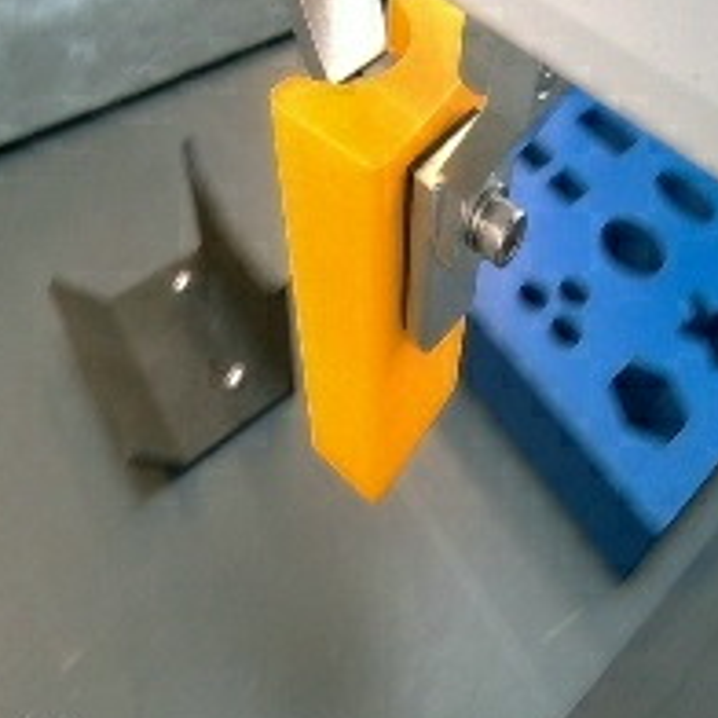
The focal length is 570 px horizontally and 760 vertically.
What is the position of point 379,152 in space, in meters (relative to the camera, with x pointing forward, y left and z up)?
(0.116, -0.004, 0.031)

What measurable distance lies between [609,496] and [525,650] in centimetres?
7.6

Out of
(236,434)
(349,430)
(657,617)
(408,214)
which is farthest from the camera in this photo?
(236,434)

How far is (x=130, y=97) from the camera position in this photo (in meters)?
0.515

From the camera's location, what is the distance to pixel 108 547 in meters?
0.318

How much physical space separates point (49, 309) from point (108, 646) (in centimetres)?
19.4

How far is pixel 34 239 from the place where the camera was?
17.01 inches

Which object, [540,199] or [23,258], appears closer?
[540,199]

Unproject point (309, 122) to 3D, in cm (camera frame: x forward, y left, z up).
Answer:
(12.0, 1.0, 3.7)

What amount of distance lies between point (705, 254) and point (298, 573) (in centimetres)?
30.5

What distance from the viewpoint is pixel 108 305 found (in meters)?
0.391

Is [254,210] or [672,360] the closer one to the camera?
[672,360]

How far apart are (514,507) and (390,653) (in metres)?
0.101

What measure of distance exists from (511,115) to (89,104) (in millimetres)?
487

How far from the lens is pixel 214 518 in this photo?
0.329 metres

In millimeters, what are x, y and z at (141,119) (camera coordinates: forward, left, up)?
(507, 189, 157)

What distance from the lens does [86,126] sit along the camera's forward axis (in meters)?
0.500

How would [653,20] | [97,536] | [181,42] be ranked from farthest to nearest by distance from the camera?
1. [181,42]
2. [97,536]
3. [653,20]

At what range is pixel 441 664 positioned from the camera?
29.2 centimetres

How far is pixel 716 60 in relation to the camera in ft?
0.205

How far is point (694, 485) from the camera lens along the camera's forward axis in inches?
11.40

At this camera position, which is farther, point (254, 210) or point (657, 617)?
point (254, 210)

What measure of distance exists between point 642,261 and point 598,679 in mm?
219
